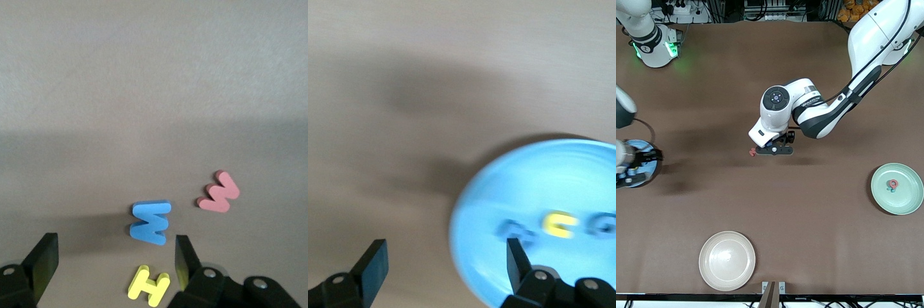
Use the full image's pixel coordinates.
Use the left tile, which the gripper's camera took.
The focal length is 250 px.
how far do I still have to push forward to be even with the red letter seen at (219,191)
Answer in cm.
4.2 centimetres
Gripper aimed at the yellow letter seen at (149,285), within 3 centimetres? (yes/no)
no
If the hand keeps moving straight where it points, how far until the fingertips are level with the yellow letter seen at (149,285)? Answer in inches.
1.9 inches
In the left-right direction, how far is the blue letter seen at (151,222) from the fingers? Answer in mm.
26 millimetres to the right
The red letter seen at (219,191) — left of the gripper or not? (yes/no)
no
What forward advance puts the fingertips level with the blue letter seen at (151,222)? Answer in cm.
4.4 centimetres
